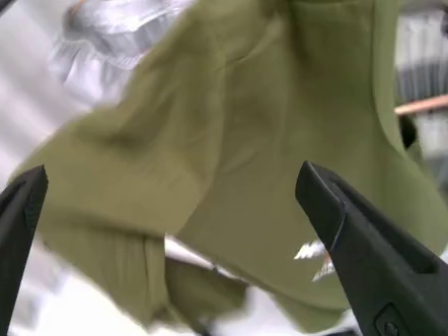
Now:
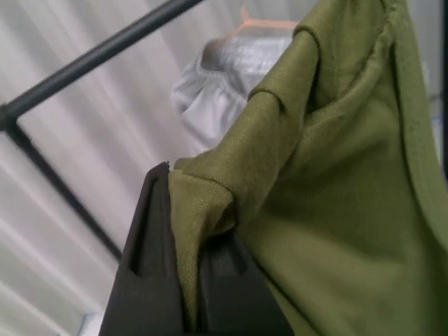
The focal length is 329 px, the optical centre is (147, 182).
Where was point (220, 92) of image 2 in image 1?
[91, 56]
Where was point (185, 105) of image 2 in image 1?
[64, 74]
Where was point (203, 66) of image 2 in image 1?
[68, 34]
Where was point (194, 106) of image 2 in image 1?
[72, 74]
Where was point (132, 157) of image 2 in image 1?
[32, 137]
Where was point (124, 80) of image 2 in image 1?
out of view
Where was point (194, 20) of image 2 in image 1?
out of view
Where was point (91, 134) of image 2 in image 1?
out of view
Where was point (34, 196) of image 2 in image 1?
out of view
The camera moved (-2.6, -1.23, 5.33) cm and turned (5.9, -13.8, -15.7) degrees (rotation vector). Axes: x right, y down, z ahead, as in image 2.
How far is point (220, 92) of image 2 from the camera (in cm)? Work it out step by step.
Match in image 1: (91, 56)
Lens distortion: small
Without the rotation = (91, 56) rotated by (-5.9, 13.8, 15.7) degrees = (201, 94)
Shift in x = 201 - 220 = -19 px
Pixels from centre = 201 - 147 = 54 px
Depth = (focal length * move right - pixels from centre * move ahead) / shift = (329 * (-2.6) - 54 * 5.33) / (-19) = (-855.4 - 287.82) / (-19) = -1143.22 / (-19) = 60.2 cm
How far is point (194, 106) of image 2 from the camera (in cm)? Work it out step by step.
Match in image 1: (72, 74)
Lens distortion: small
Without the rotation = (72, 74) rotated by (-5.9, 13.8, 15.7) degrees = (178, 107)
Shift in x = 178 - 194 = -16 px
Pixels from centre = 178 - 147 = 31 px
Depth = (focal length * move right - pixels from centre * move ahead) / shift = (329 * (-2.6) - 31 * 5.33) / (-16) = (-855.4 - 165.23) / (-16) = -1020.63 / (-16) = 63.8 cm
